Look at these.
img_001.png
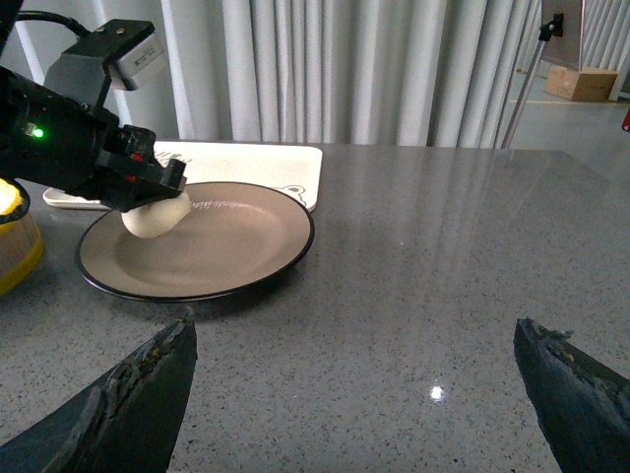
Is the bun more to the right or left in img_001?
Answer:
Left
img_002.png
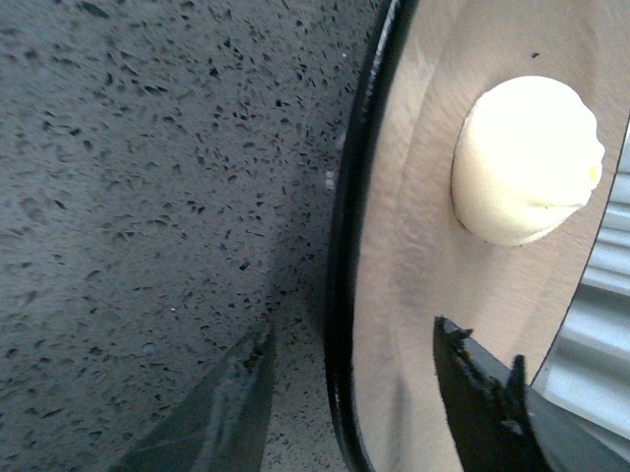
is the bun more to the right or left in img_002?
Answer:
Right
